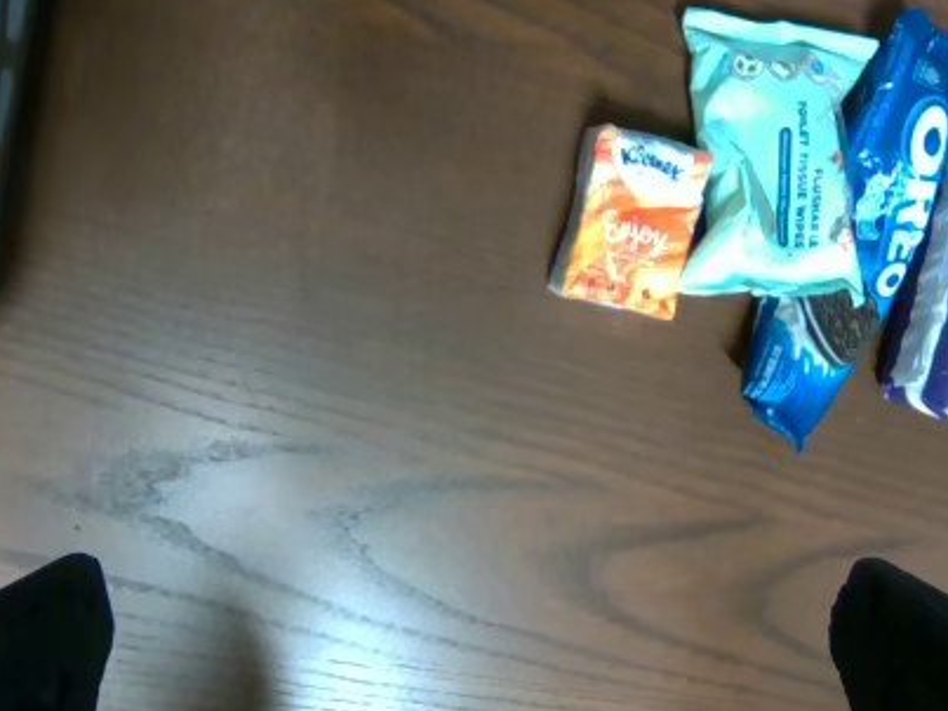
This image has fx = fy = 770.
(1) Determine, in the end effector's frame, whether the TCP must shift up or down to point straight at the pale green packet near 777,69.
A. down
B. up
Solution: B
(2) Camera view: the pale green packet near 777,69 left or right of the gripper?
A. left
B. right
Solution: B
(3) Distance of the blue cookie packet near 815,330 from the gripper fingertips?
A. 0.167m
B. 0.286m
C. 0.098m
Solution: B
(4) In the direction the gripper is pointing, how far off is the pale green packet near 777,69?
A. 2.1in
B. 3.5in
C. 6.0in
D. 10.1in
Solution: D
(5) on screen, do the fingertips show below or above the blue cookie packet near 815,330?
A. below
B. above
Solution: A
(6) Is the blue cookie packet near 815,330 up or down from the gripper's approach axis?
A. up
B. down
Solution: B
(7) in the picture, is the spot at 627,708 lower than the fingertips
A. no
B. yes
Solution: B
